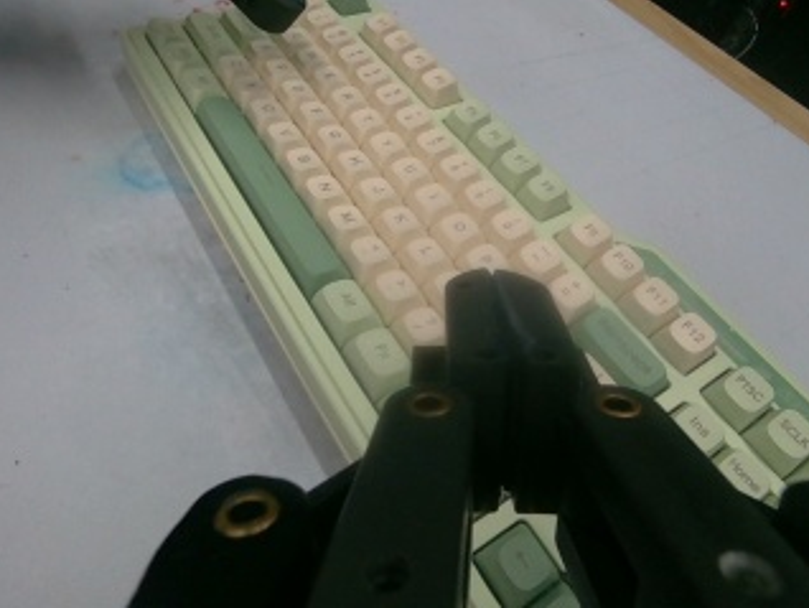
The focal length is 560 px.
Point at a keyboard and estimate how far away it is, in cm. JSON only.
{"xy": [375, 189], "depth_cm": 22.8}
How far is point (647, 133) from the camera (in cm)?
35.6
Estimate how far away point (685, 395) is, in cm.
19.6
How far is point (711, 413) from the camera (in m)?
0.186
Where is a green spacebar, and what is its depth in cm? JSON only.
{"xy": [296, 235], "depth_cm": 20.8}
